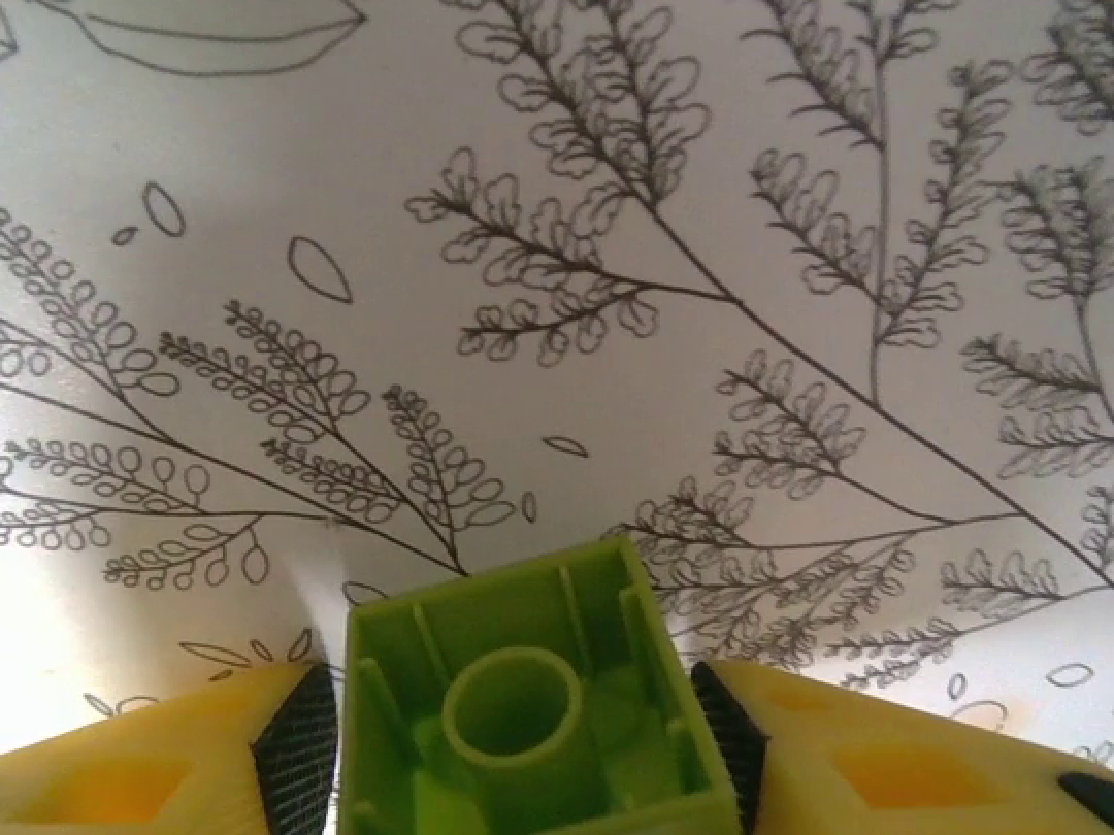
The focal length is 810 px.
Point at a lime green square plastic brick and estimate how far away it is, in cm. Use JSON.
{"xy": [461, 685], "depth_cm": 7.7}
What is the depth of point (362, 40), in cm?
6.0
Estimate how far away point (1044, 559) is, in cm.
9.6
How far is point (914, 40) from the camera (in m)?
0.065
